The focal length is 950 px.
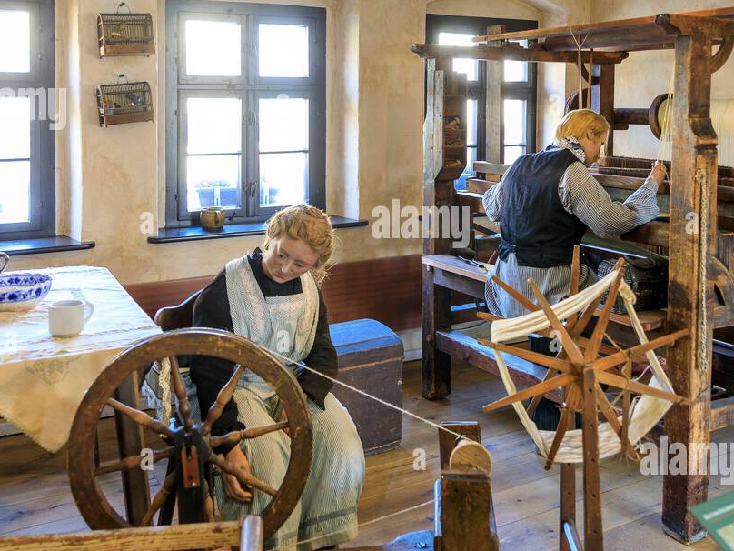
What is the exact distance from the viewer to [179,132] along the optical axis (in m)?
5.84

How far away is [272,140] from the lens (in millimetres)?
6150

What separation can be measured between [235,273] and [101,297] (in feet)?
2.90

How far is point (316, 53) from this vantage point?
20.4ft

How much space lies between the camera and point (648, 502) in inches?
162

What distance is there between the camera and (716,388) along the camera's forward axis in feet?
15.8

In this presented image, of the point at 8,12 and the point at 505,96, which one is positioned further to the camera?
the point at 505,96

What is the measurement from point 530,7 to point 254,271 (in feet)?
15.1

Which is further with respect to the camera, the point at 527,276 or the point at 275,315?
the point at 527,276

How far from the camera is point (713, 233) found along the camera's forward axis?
3648mm

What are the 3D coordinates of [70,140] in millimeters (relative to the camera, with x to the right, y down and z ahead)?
(-1669, -762, 5448)

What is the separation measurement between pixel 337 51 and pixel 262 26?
515 millimetres

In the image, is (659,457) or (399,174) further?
(399,174)

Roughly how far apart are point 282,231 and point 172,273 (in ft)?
9.06

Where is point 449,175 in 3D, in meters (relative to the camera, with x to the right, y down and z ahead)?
(0.47, -0.57, 5.41)

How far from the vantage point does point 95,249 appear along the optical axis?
540 cm

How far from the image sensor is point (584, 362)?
2.69 metres

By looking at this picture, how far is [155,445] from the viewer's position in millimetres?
3830

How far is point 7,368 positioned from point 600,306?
5.93ft

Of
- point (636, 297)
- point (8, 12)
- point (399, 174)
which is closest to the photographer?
point (636, 297)

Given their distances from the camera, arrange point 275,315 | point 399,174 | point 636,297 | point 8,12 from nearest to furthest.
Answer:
point 275,315
point 636,297
point 8,12
point 399,174

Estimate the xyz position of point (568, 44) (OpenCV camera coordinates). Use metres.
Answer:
(1.04, -1.20, 4.86)

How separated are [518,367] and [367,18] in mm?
2759
